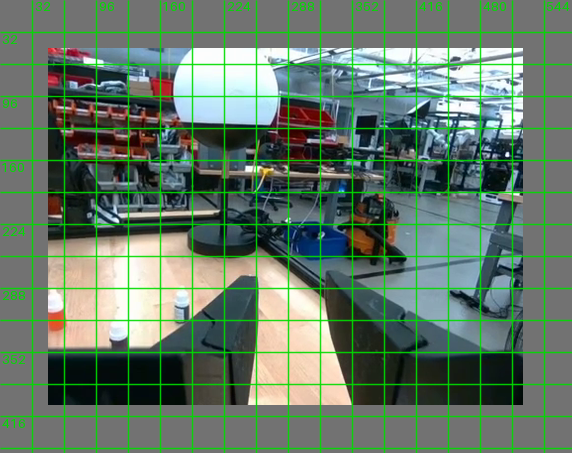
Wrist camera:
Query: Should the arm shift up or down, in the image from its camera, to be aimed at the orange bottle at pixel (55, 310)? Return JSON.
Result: {"estimate": "down"}
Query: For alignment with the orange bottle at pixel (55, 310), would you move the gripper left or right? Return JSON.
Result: {"estimate": "left"}
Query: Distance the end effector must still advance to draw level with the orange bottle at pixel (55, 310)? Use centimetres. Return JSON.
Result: {"estimate_cm": 22.5}
